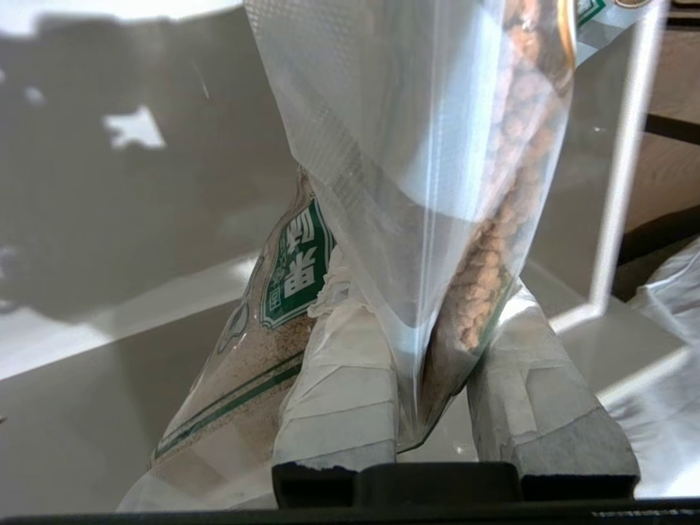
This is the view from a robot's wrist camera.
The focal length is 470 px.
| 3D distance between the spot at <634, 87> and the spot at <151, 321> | 0.341 m |
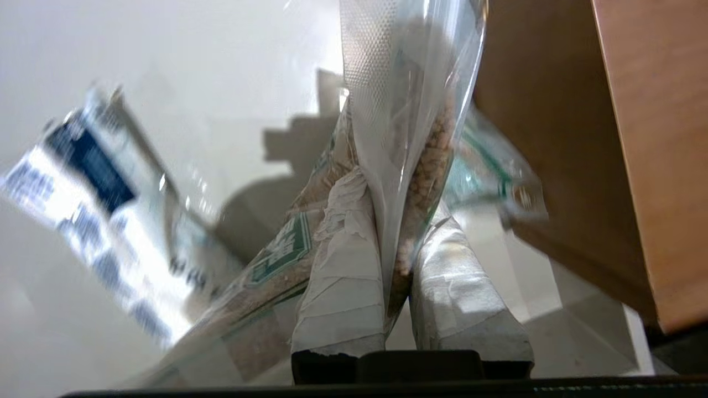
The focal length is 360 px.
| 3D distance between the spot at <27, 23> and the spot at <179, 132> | 0.146 m |
